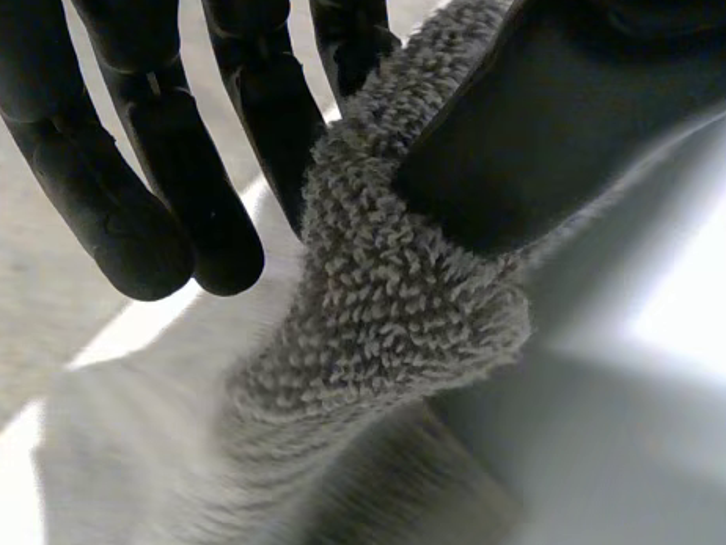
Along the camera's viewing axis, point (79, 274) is 59.8 centimeters out.
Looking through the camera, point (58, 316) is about 59.1 centimeters away.
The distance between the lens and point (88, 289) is 60.3 centimeters.
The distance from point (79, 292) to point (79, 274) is 1.9 centimeters.
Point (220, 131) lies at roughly 65.8 centimeters from the camera.
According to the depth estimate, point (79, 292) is 59.9 centimeters from the camera.
